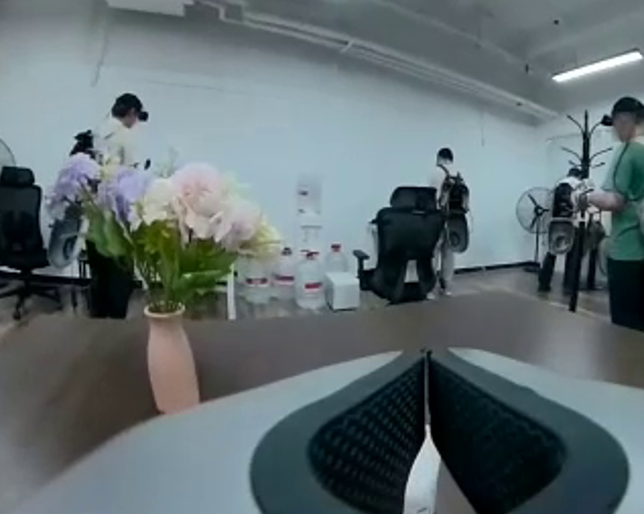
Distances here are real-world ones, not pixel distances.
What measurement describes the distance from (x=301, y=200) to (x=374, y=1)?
6.896 ft

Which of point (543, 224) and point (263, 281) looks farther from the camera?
point (543, 224)

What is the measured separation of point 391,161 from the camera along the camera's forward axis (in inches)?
136.31

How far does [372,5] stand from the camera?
2.925m

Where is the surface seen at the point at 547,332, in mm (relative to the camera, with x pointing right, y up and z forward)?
(464, -183, 541)

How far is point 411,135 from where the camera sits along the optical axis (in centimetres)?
347.1

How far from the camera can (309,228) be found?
3.227 meters

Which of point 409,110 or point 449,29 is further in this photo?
point 409,110

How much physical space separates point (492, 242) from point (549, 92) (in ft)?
9.395

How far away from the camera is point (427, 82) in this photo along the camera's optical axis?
340.3 centimetres

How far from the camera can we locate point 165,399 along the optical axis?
1.213 ft

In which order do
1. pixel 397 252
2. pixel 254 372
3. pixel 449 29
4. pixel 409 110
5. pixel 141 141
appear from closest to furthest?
pixel 254 372 → pixel 397 252 → pixel 449 29 → pixel 141 141 → pixel 409 110

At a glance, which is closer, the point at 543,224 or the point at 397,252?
the point at 397,252

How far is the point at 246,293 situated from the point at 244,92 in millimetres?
1991

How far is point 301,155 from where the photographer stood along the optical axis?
3.228 meters

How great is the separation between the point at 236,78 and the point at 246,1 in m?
0.783

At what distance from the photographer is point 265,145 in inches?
123.22

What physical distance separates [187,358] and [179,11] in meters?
3.430

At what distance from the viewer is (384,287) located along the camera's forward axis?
6.605ft

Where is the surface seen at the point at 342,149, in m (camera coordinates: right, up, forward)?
(0.189, 1.191, 3.314)

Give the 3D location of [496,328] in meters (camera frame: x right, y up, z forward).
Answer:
(0.365, -0.169, 0.595)

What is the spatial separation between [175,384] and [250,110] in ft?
10.424

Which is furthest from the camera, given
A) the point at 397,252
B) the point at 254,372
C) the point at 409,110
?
the point at 409,110
